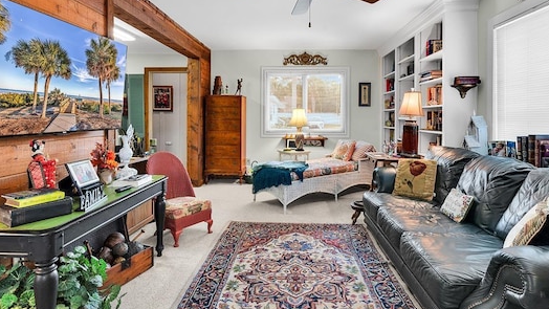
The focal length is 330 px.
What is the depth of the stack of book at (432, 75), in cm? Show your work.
Opposite edges: (419, 77), (442, 73)
Physical size: about 29.4 cm
Size in the image = sqrt((442 - 419)^2 + (77 - 73)^2) = 23 px
Distance = focal length * physical size / size in the image = 330 * 29.4 / 23 = 421.8 cm
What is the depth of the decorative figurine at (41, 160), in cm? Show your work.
Opposite edges: (42, 140), (41, 187)
Physical size: about 26.5 cm
Size in the image = sqrt((42 - 41)^2 + (187 - 140)^2) = 47 px
Distance = focal length * physical size / size in the image = 330 * 26.5 / 47 = 186.1 cm
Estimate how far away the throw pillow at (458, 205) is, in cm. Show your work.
Opposite edges: (464, 192), (449, 218)
Physical size: about 23.8 cm
Size in the image = sqrt((464 - 449)^2 + (218 - 192)^2) = 30 px
Distance = focal length * physical size / size in the image = 330 * 23.8 / 30 = 261.8 cm
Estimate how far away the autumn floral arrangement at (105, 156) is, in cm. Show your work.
Opposite edges: (90, 156), (116, 156)
Physical size: about 18.8 cm
Size in the image = 116 - 90 = 26 px
Distance = focal length * physical size / size in the image = 330 * 18.8 / 26 = 238.6 cm
